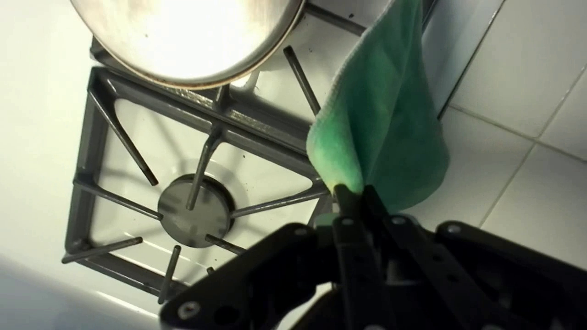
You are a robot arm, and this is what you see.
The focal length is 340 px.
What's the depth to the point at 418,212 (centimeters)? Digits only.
31.4

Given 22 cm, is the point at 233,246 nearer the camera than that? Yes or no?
No.

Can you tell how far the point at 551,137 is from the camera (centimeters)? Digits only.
27.4

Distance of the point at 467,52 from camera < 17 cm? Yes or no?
No.

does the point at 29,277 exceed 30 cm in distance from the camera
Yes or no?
Yes.

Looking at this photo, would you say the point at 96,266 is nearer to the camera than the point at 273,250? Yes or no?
No.

